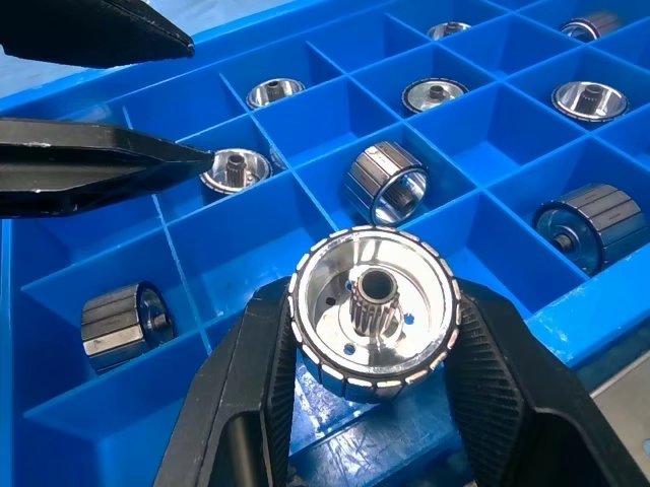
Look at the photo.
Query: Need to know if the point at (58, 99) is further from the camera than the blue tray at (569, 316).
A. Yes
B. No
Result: A
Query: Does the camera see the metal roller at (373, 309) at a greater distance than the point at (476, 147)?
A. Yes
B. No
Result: B
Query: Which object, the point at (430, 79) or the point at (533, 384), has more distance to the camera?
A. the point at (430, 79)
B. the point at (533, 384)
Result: A
